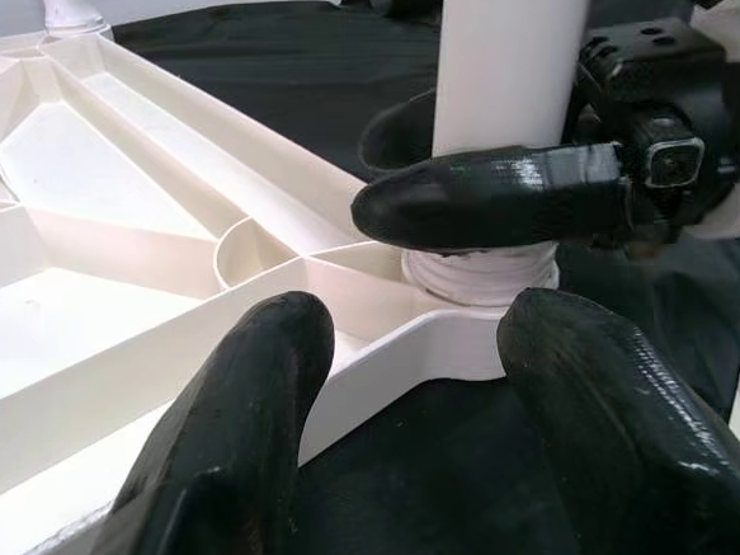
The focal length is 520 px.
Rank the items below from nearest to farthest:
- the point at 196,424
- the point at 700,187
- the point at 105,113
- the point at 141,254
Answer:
the point at 196,424
the point at 700,187
the point at 141,254
the point at 105,113

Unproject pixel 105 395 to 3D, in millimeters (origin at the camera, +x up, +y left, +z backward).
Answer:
(-33, 73, -142)

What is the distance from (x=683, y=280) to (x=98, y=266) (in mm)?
249

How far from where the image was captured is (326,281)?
0.17 m

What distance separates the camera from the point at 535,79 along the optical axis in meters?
0.12

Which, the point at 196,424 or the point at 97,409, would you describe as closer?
the point at 196,424

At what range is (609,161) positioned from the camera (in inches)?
4.81

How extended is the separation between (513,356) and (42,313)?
0.19m

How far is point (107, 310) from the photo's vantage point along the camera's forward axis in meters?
0.20

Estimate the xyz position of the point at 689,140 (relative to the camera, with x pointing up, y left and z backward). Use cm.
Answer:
(3.1, -7.3, -11.7)

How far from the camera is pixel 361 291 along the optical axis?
0.562 ft

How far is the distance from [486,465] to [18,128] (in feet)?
1.12

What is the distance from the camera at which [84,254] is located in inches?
8.51

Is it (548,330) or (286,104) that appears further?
(286,104)

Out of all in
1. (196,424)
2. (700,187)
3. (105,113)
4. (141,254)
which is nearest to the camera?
(196,424)

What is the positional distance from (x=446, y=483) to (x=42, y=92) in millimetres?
381

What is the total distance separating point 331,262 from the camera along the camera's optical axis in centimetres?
17.5

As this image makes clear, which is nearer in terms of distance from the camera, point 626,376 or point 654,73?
point 626,376

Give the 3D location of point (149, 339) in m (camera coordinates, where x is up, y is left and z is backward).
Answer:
(-0.018, 0.062, -0.144)

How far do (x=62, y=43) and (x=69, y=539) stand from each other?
42.5 centimetres

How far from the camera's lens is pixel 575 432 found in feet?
0.23

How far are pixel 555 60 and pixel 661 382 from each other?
0.09 m

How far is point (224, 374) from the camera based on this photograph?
0.222 ft
